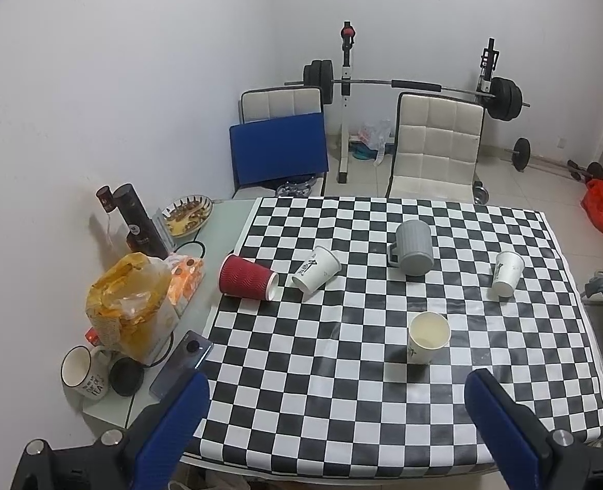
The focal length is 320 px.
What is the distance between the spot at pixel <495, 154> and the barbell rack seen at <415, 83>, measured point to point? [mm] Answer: 1139
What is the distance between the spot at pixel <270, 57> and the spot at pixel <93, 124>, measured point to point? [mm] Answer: 1628
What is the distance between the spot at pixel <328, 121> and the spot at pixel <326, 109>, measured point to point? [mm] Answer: 120
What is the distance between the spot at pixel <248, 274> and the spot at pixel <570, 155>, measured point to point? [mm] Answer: 3242
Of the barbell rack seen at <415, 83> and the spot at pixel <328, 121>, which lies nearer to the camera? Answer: barbell rack seen at <415, 83>
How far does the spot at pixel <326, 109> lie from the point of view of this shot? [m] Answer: 2.374
